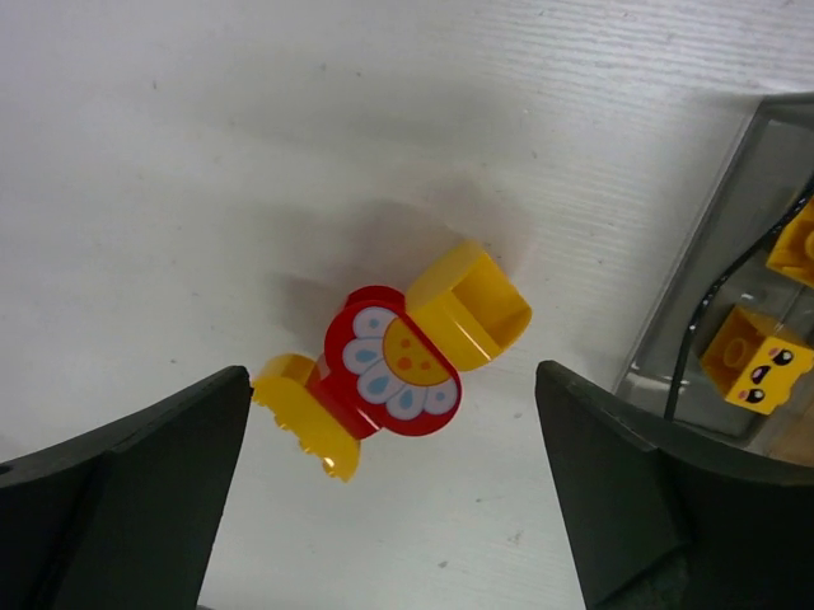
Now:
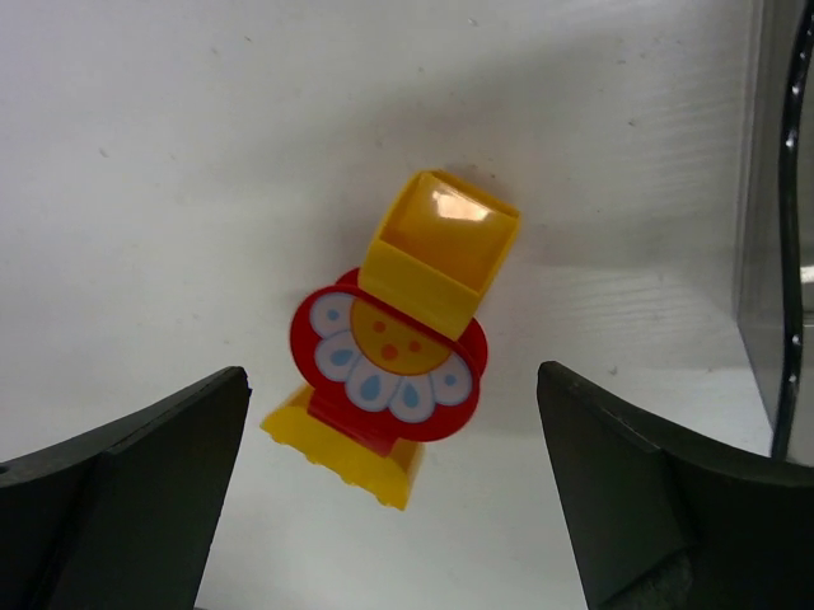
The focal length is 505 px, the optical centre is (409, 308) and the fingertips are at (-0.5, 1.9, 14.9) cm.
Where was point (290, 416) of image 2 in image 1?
[282, 386]
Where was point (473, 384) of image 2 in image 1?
[455, 404]
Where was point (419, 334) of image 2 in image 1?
[433, 359]
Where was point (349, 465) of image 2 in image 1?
[315, 435]
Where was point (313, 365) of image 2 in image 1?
[339, 355]
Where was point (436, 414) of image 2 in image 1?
[420, 418]
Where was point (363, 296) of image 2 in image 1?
[404, 318]
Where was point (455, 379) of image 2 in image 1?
[444, 397]
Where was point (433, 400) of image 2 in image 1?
[421, 407]
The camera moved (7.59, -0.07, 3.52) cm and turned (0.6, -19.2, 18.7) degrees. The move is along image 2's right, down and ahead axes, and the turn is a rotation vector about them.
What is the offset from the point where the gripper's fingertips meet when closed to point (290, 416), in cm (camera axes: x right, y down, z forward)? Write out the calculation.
Same point in image 1: (282, 386)
Lens distortion: small
With the camera's turn undone = (282, 386) rotated by (-0.6, 19.2, -18.7) degrees = (483, 399)
Disparity in x = 483 - 290 = 193 px
Pixels from centre = 483 - 409 = 74 px
Depth = (focal length * move right - pixels from centre * move ahead) / disparity = (505 * 7.59 - 74 * 3.52) / 193 = (3832.95 - 260.48) / 193 = 3572.47 / 193 = 18.5 cm
Right of the camera = (x - centre x) * depth / focal length = (290 - 409) * 18.5 / 505 = -4.4 cm
Down from the camera = (y - centre y) * depth / focal length = (416 - 308) * 18.5 / 505 = 4.0 cm
From the fingertips = (right, down, depth) - fingertips = (-4.4, 4.0, 18.5) - (-0.5, 1.9, 14.9) = (-3.9, 2.1, 3.6) cm
Would the fingertips close on that exact spot? no
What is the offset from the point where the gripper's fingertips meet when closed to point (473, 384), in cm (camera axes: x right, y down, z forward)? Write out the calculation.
Same point in image 1: (455, 404)
Lens distortion: small
With the camera's turn undone = (455, 404) rotated by (-0.6, 19.2, -18.7) degrees = (669, 368)
Disparity in x = 669 - 473 = 196 px
Pixels from centre = 669 - 409 = 260 px
Depth = (focal length * move right - pixels from centre * move ahead) / disparity = (505 * 7.59 - 260 * 3.52) / 196 = (3832.95 - 915.2) / 196 = 2917.75 / 196 = 14.9 cm
Right of the camera = (x - centre x) * depth / focal length = (473 - 409) * 14.9 / 505 = 1.9 cm
Down from the camera = (y - centre y) * depth / focal length = (384 - 308) * 14.9 / 505 = 2.2 cm
From the fingertips = (right, down, depth) - fingertips = (1.9, 2.2, 14.9) - (-0.5, 1.9, 14.9) = (2.4, 0.3, 0.0) cm
Would the fingertips close on that exact spot? maybe
